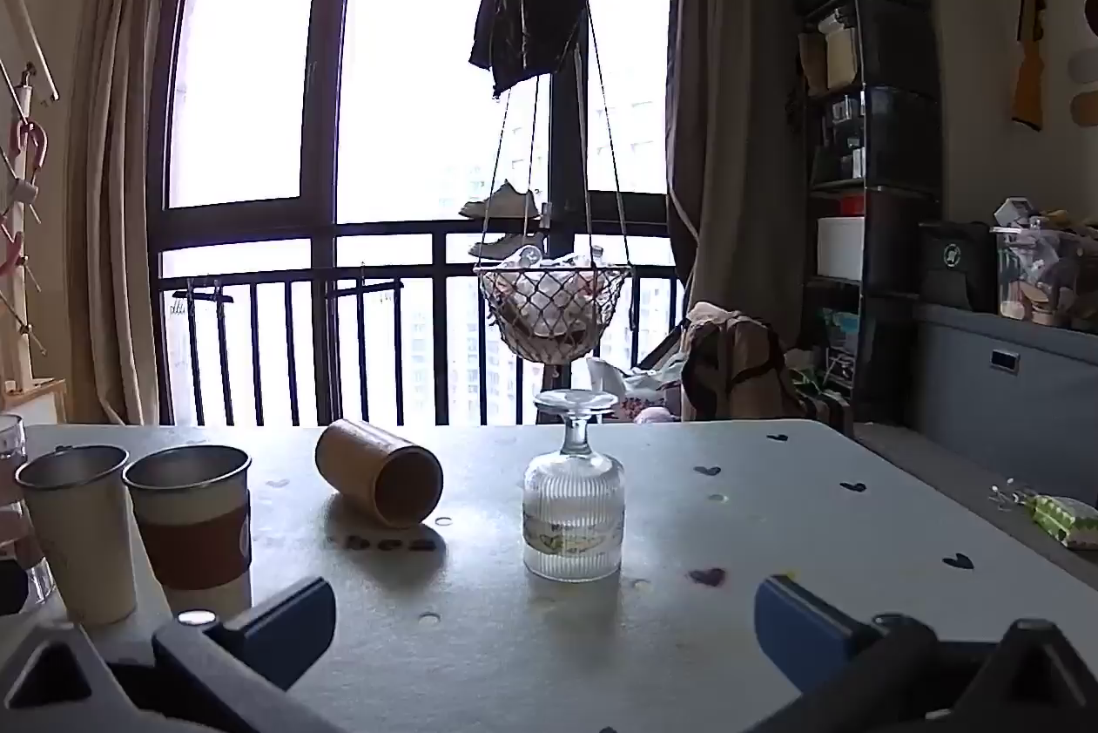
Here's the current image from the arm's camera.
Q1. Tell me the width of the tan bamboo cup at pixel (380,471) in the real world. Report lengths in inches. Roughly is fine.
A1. The tan bamboo cup at pixel (380,471) is approximately 3 in in width.

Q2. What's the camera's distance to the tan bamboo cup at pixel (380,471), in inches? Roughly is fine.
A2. The tan bamboo cup at pixel (380,471) lies at roughly 19 in from the camera.

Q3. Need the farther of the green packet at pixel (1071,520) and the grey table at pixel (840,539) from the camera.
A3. Out of the green packet at pixel (1071,520) and the grey table at pixel (840,539), the one further from the camera is the green packet.

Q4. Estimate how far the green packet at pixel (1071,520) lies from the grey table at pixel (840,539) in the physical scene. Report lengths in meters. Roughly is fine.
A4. The estimated distance from the green packet at pixel (1071,520) to the grey table at pixel (840,539) is 0.71 m.

